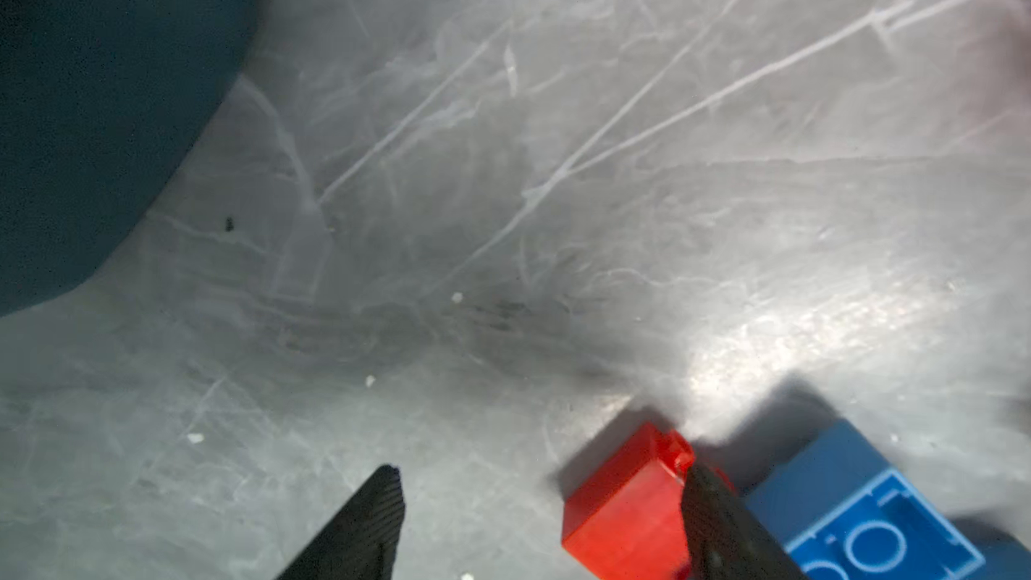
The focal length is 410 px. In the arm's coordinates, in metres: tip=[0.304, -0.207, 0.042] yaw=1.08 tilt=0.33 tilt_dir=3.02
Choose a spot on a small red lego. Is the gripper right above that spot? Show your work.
Small red lego: at (625, 514)
Spot straight below the gripper: (558, 416)
Offset right in the image ≈ 0.020 m
Offset up in the image ≈ -0.018 m
Image right, in the arm's axes = (cos(yaw), sin(yaw)) = (cos(1.08), sin(1.08)) = (0.471, 0.882)
Image up, in the arm's axes = (-sin(yaw), cos(yaw)) = (-0.882, 0.471)
Move = offset right × image right + offset up × image up = 0.020 × (0.471, 0.882) + (-0.018) × (-0.882, 0.471) = (0.025, 0.009) m
New position = tip + move = (0.304, -0.207) + (0.025, 0.009) = (0.329, -0.198) m
Distance to move = √(0.025² + 0.009²) = 0.027 m
Lined up (within 0.02 m)? 0.027 ≥ 0.02, so no
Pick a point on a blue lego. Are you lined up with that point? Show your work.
Blue lego: at (863, 526)
Spot straight below the gripper: (558, 416)
Offset right in the image ≈ 0.075 m
Offset up in the image ≈ -0.010 m
Image right, in the arm's axes = (cos(yaw), sin(yaw)) = (cos(1.08), sin(1.08)) = (0.471, 0.882)
Image up, in the arm's axes = (-sin(yaw), cos(yaw)) = (-0.882, 0.471)
Move = offset right × image right + offset up × image up = 0.075 × (0.471, 0.882) + (-0.010) × (-0.882, 0.471) = (0.044, 0.061) m
New position = tip + move = (0.304, -0.207) + (0.044, 0.061) = (0.348, -0.146) m
Distance to move = √(0.044² + 0.061²) = 0.075 m
Lined up (within 0.02 m)? 0.075 ≥ 0.02, so no
